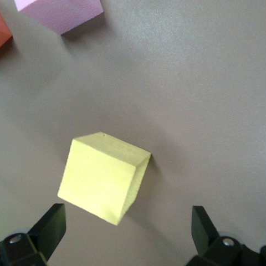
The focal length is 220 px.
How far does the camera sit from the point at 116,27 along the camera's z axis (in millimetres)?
232

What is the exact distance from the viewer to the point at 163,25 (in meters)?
0.22

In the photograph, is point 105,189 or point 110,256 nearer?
point 105,189

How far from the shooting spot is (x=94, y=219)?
0.868 ft

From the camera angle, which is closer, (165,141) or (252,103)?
(252,103)

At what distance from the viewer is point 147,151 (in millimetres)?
233

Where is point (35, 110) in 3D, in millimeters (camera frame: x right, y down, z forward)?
(-122, -27, 274)

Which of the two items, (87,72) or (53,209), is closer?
(53,209)

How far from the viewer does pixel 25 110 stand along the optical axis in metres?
0.28

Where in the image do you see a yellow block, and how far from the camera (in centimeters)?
(105, 176), 18.7 centimeters

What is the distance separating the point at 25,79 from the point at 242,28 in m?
0.25

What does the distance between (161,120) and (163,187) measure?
0.07 meters

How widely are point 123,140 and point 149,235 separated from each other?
4.46 inches

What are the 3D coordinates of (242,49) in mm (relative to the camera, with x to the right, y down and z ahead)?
(103, -79, 197)

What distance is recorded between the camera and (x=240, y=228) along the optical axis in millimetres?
213

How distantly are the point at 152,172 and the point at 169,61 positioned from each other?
0.392 ft

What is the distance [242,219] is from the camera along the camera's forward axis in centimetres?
21.2

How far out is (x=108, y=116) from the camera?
0.24m
